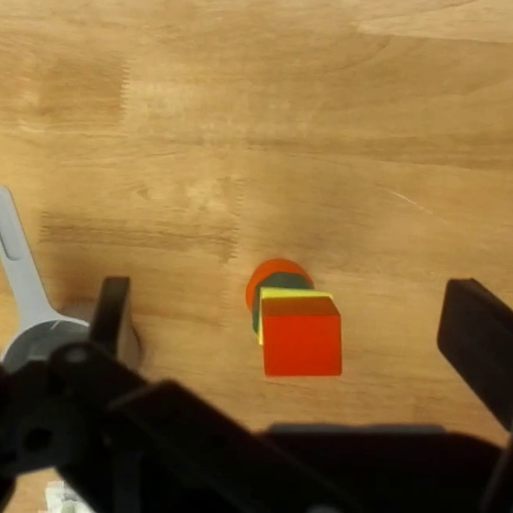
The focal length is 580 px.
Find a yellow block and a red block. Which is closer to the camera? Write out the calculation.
Yellow block: at (270, 292), depth ~ 28.1 cm
Red block: at (302, 322), depth ~ 24.5 cm
Depths: 24.5 < 28.1
Answer: red block
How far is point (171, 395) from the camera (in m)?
0.095
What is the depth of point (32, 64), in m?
0.383
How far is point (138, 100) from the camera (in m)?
0.379
